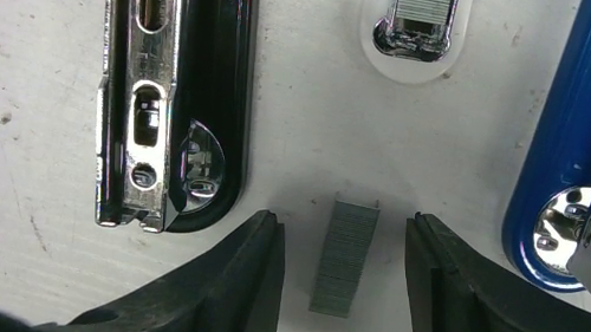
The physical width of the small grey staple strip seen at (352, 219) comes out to 13 mm.
